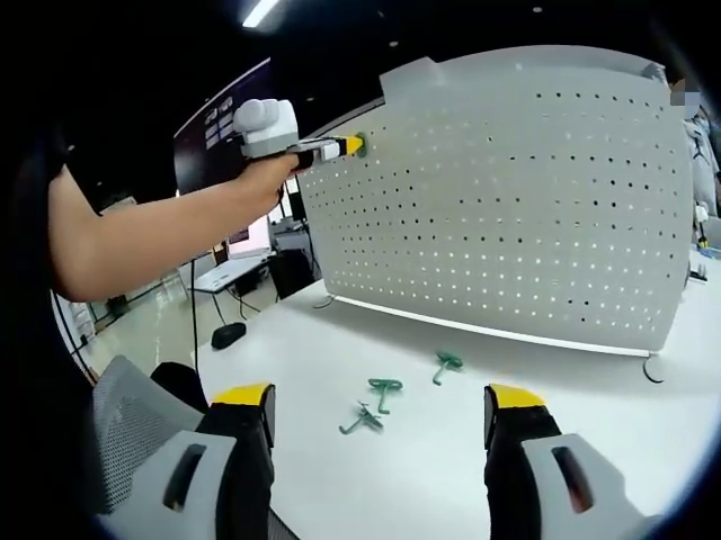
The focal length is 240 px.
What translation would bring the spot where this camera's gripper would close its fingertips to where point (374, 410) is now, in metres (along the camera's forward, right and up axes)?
(0.128, -0.011, -0.108)

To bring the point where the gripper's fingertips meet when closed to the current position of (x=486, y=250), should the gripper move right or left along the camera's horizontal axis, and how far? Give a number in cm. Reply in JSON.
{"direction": "right", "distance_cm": 13.9}

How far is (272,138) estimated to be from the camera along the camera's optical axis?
22.2 cm

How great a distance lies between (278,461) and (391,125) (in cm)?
46.9

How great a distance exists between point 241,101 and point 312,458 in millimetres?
892

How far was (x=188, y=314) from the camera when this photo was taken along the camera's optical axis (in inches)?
115.56

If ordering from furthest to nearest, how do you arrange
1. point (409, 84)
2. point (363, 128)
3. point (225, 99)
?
point (409, 84) > point (225, 99) > point (363, 128)

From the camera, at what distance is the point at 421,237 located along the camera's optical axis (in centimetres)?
35.8

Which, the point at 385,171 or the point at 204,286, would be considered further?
the point at 204,286

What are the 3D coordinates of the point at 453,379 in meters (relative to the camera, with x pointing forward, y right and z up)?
(0.273, 0.101, -0.134)

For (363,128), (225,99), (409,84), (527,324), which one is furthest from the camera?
(409,84)

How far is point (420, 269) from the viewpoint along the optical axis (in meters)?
0.38

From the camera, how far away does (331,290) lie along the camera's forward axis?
23.08 inches

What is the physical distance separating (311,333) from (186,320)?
3.60m

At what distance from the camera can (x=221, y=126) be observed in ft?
1.85

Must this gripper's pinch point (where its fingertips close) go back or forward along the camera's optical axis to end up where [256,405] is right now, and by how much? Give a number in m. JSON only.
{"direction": "back", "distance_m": 0.048}

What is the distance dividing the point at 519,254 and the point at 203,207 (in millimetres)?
389

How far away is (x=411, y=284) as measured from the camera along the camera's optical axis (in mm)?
408

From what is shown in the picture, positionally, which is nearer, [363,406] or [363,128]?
[363,406]

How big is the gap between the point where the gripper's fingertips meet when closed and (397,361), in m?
0.22

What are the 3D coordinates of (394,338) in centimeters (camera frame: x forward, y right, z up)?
(39.0, 3.4, -10.5)

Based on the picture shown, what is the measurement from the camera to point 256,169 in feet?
0.78

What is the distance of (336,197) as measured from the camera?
17.49 inches

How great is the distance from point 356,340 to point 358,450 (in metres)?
0.22

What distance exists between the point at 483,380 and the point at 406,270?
0.723 feet

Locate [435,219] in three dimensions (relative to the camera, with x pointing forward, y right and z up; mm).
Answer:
(329, 87, 80)

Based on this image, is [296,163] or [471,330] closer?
[296,163]
